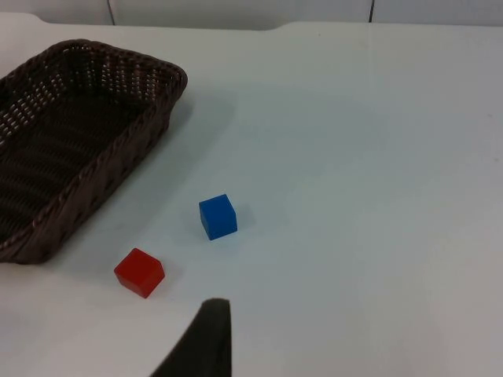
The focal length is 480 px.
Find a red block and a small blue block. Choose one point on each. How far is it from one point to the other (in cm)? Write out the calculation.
Red block: pixel (140, 272), depth: about 42.1 cm
Small blue block: pixel (218, 220), depth: about 45.6 cm
Gap across the image: about 8.0 cm
Depth gap = 45.6 - 42.1 = 3.5 cm
Distance = sqrt(gap across the image^2 + depth gap^2) = sqrt(8.0^2 + 3.5^2) = 8.7 cm
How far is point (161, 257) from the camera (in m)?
0.463
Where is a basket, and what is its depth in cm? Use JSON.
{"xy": [86, 106], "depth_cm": 58.9}
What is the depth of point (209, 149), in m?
0.557
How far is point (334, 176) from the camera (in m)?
0.524
